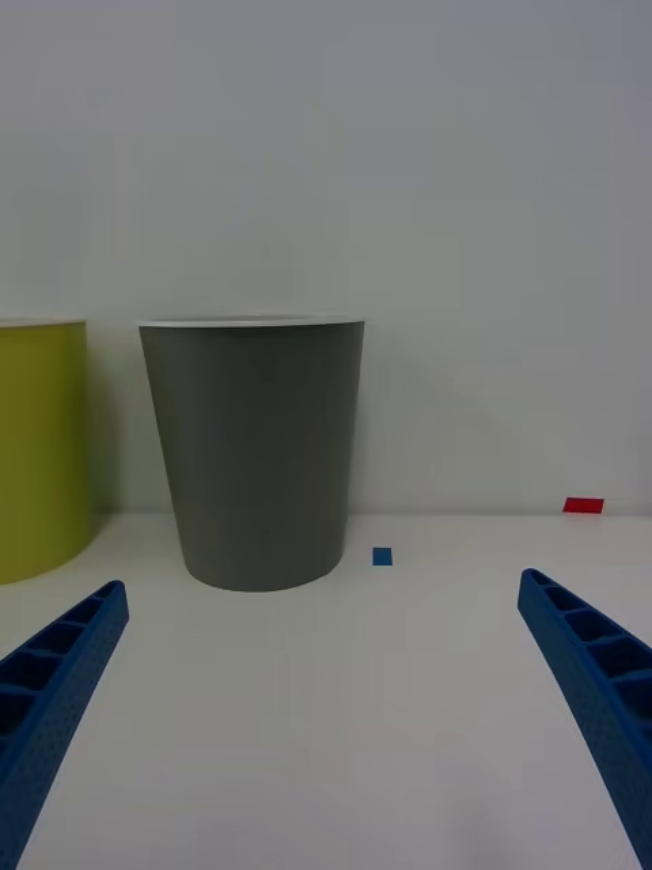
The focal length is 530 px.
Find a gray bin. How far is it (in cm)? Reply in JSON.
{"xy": [257, 456], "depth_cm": 41.5}
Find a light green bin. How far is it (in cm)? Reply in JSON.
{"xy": [41, 449], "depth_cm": 46.2}
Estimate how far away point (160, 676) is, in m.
0.356
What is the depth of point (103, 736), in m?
0.307
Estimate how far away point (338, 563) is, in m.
0.506
